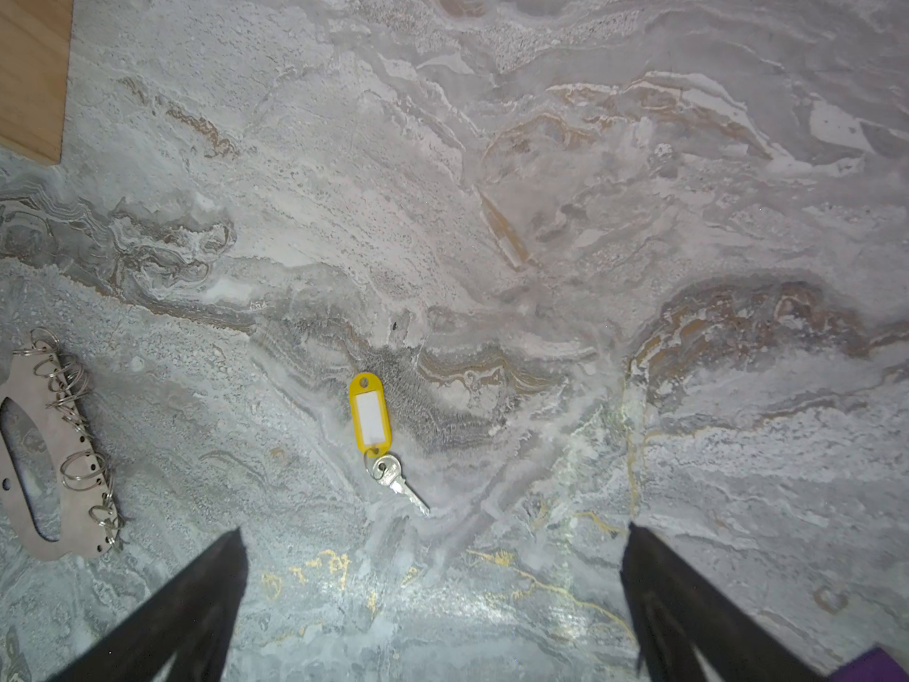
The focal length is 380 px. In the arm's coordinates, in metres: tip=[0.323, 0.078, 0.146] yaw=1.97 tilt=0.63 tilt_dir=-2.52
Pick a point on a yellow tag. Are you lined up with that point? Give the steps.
Yellow tag: pixel (367, 389)
Going straight down, the gripper lands at: (464, 457)
Gap right in the picture: about -0.059 m
Gap up in the picture: about 0.037 m
Picture right, in the arm's axes = (cos(yaw), sin(yaw)) = (cos(1.97), sin(1.97)) = (-0.389, 0.921)
Picture up, in the arm's axes = (-sin(yaw), cos(yaw)) = (-0.921, -0.389)
Move = gap right * picture right + gap up * picture up = -0.059 * (-0.389, 0.921) + 0.037 * (-0.921, -0.389) = (-0.011, -0.069) m
New position = tip + move = (0.323, 0.078) + (-0.011, -0.069) = (0.312, 0.009) m
Length of the move = sqrt((-0.011)^2 + (-0.069)^2) = 0.070 m
Lined up (within 0.02 m)? 0.070 >= 0.02, so no
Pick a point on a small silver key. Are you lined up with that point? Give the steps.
Small silver key: pixel (386, 472)
Going straight down, the gripper lands at: (464, 457)
Gap right in the picture: about -0.047 m
Gap up in the picture: about -0.009 m
Picture right, in the arm's axes = (cos(yaw), sin(yaw)) = (cos(1.97), sin(1.97)) = (-0.389, 0.921)
Picture up, in the arm's axes = (-sin(yaw), cos(yaw)) = (-0.921, -0.389)
Move = gap right * picture right + gap up * picture up = -0.047 * (-0.389, 0.921) + (-0.009) * (-0.921, -0.389) = (0.027, -0.040) m
New position = tip + move = (0.323, 0.078) + (0.027, -0.040) = (0.350, 0.038) m
Length of the move = sqrt(0.027^2 + (-0.040)^2) = 0.048 m
Lined up (within 0.02 m)? 0.048 >= 0.02, so no
